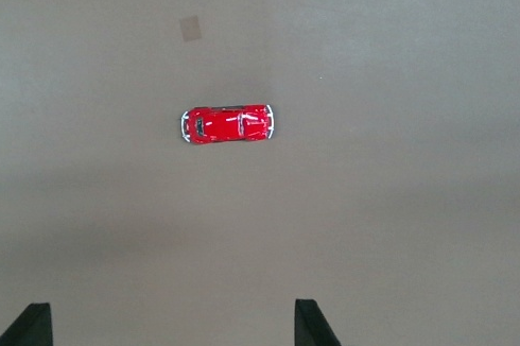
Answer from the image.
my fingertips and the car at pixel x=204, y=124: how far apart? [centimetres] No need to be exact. 36 centimetres from the fingertips.
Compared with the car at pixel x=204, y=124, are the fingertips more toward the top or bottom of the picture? The fingertips are closer to the bottom edge than the car at pixel x=204, y=124.
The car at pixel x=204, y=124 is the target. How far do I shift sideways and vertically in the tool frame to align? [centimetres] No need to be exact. Move the gripper 1 centimetre right and 7 centimetres up.
